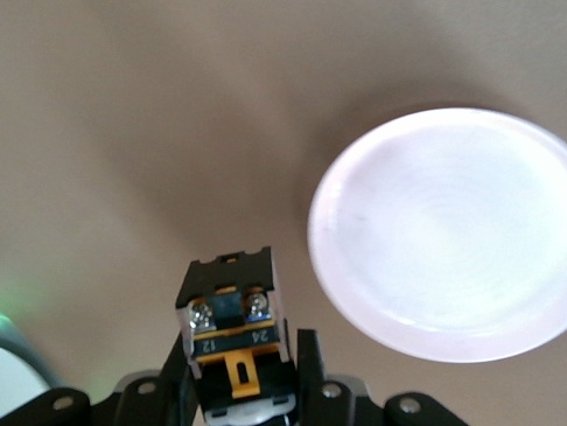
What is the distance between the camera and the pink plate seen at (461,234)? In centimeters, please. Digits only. 30.6
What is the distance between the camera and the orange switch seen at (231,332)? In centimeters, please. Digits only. 12.7
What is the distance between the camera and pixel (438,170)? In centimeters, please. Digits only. 29.3
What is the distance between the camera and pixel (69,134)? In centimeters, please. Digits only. 37.5
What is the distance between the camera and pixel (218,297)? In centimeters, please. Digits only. 12.7
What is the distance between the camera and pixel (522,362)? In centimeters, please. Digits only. 33.5
